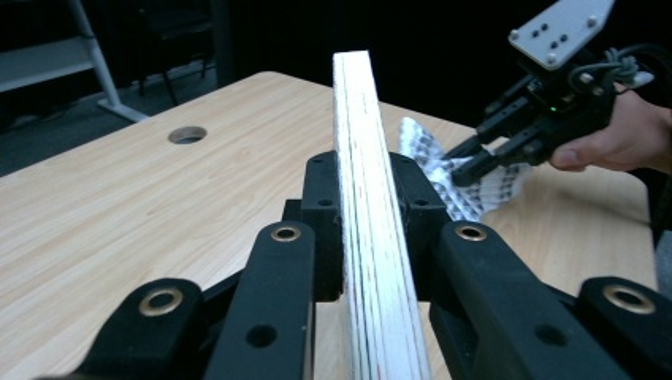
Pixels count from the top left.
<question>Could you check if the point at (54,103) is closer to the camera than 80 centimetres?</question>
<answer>No</answer>
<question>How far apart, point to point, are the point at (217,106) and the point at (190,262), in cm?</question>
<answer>30.4</answer>
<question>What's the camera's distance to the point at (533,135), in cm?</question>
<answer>27.8</answer>
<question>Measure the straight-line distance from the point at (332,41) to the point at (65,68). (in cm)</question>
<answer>141.2</answer>
